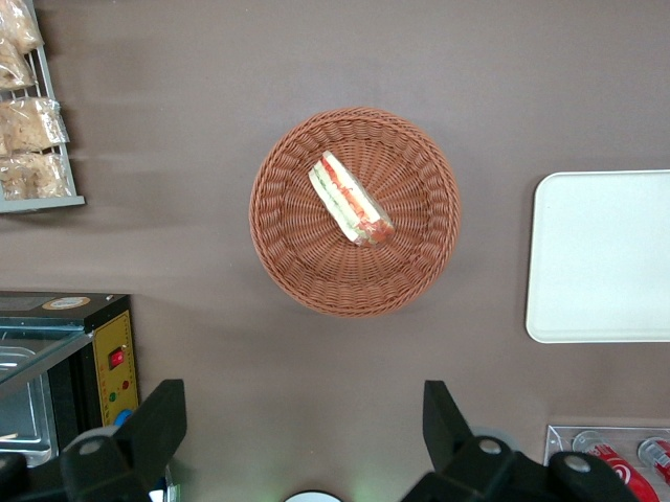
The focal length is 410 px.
[request] Between the point at (233, 220) and the point at (98, 462), which is nearer the lens? Answer in JSON.
[reply] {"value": "point at (98, 462)"}
[request] How far is the point at (10, 314) from where the picture was taken in centimetres? Answer in JSON.
[reply] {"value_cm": 56.2}
[request] If I'm looking through this camera, how far away is the point at (510, 111) in centimetres? Answer in JSON.
[reply] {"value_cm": 58.2}
[request] From the camera, how far is the point at (561, 131) in centimetres? Answer in JSON.
[reply] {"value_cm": 58.4}
[request] If I'm looking through this camera, how far away is the point at (257, 410) in centimetres? Answer in JSON.
[reply] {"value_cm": 69.5}
[request] Guess how far the point at (337, 349) is from the lens. I need it in centimetres. Answer in JSON.
[reply] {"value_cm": 66.6}
